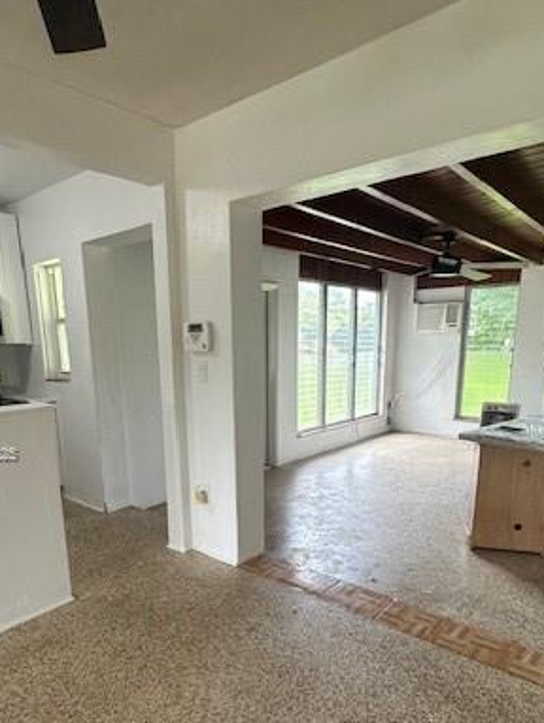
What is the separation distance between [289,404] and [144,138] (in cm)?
337

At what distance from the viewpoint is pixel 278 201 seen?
280cm

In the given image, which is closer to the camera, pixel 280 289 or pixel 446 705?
pixel 446 705

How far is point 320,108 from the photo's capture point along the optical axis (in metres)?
2.44

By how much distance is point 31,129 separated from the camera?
2.39m

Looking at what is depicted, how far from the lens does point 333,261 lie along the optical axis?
634 centimetres

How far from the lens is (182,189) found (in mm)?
3089

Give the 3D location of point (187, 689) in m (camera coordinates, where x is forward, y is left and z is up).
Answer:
(1.78, 0.35, -1.36)

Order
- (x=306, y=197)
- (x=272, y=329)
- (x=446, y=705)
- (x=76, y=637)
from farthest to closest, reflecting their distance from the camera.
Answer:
(x=272, y=329), (x=306, y=197), (x=76, y=637), (x=446, y=705)

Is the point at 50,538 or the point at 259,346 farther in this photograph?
the point at 259,346

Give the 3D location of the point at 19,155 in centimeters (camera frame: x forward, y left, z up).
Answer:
(321, 155, 120)

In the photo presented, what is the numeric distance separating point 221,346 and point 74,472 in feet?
7.08

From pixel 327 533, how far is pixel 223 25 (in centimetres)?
296

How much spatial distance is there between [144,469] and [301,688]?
2.64 m

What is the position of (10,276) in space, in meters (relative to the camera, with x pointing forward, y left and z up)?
(4.14, 2.17, 0.65)

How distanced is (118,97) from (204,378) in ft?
4.82

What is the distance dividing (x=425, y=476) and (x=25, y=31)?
4660mm

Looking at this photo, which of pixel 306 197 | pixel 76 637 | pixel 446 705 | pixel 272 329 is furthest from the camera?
pixel 272 329

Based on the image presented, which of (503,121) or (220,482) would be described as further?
(220,482)

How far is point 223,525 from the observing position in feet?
9.80

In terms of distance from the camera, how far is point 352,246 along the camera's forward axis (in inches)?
204

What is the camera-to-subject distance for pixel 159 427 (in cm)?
425

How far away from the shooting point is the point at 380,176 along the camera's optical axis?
2408 mm
